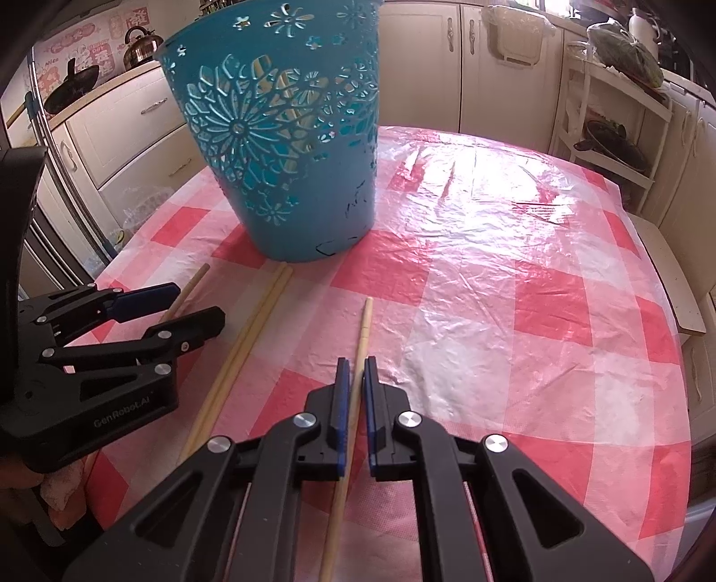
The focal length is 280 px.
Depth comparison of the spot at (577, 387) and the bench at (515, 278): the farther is the bench at (515, 278).
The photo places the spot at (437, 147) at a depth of 27.2cm.
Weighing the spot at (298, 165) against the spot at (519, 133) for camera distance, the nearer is the spot at (298, 165).
